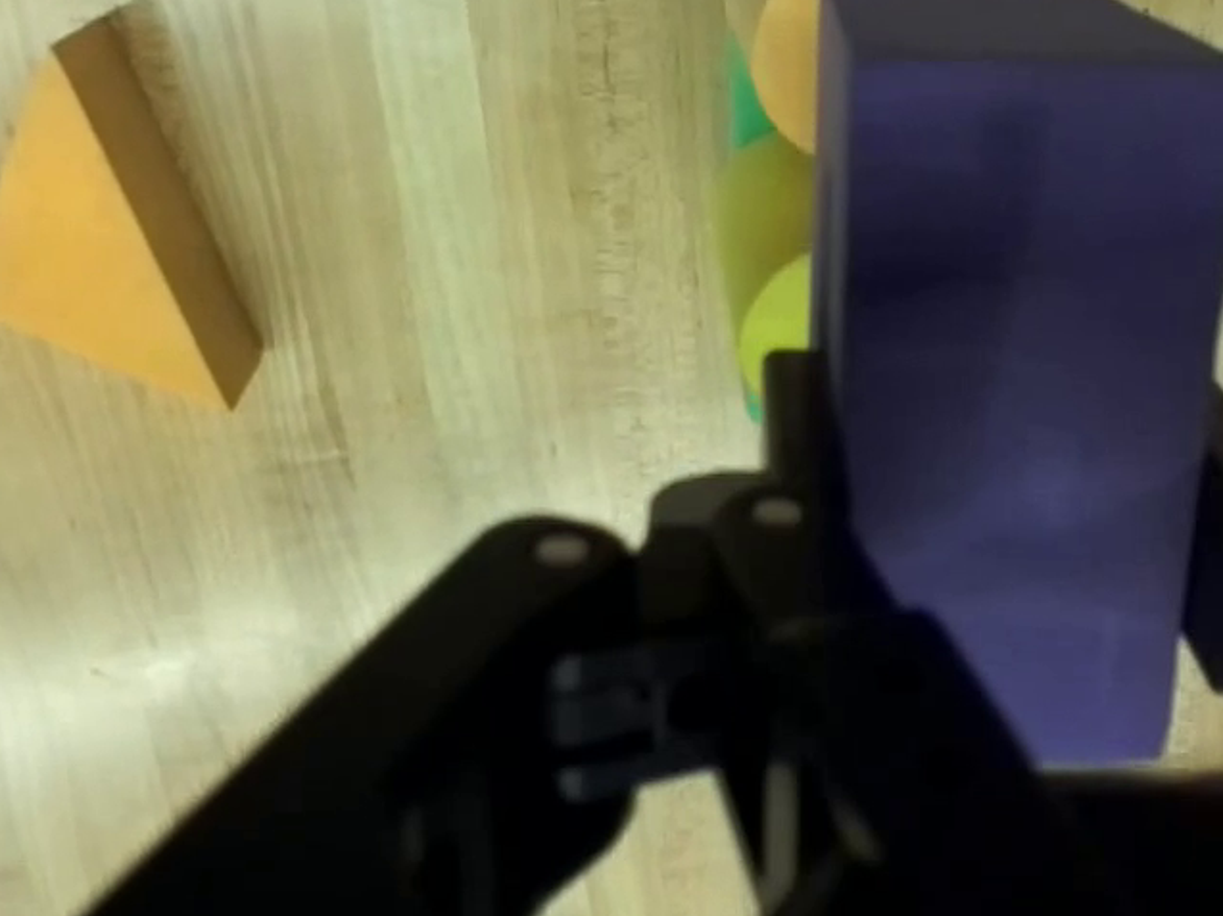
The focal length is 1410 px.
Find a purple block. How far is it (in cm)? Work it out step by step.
Pixel: (1033, 367)
Endpoints: (829, 368), (1212, 382)
Span in the image = sqrt((1212 - 829)^2 + (382 - 368)^2) = 383 px
Actual span ≈ 3.9 cm
Depth = focal length * actual span / span in the image = 1410 * 3.9 / 383 = 14.4 cm
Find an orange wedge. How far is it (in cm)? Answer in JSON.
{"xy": [95, 246], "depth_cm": 35.5}
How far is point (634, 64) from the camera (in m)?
0.39
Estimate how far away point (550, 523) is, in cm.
11.8
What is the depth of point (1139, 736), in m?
0.15
